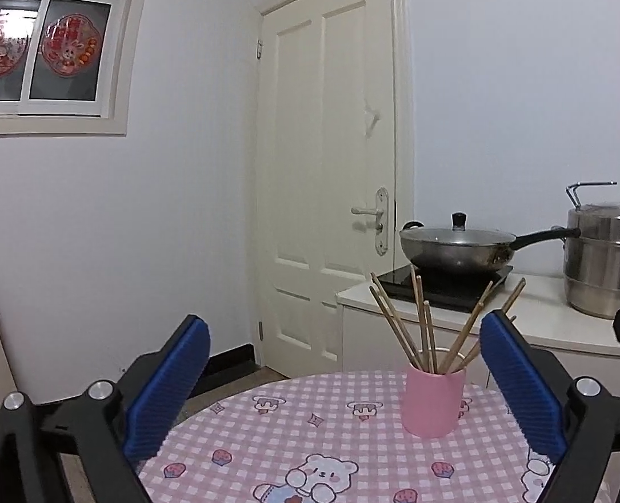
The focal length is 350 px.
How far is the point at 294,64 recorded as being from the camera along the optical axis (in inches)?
60.23

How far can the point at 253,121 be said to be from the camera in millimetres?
1783

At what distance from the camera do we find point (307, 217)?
1.595m

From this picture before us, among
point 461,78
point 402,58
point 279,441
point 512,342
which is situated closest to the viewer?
point 512,342

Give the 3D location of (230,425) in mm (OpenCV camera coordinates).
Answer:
(-120, 255, 465)

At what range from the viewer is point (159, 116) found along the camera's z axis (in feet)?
4.859

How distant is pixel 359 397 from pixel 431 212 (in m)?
0.814

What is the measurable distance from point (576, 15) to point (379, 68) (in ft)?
2.551

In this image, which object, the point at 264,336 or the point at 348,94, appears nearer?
the point at 348,94

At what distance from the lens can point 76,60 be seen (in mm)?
1194

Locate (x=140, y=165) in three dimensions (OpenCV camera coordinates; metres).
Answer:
(-0.785, -0.372, 1.462)

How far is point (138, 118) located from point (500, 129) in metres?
1.491

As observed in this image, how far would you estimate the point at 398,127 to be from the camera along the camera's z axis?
1205 mm

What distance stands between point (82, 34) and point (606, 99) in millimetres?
2106

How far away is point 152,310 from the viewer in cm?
158.9

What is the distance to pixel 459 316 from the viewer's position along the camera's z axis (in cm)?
69.3

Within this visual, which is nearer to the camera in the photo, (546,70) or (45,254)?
(546,70)

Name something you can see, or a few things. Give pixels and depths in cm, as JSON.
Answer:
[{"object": "pink cup", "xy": [432, 399], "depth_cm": 40.7}, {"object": "round table", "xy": [343, 482], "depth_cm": 35.3}, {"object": "chopsticks", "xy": [423, 322], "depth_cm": 37.5}]
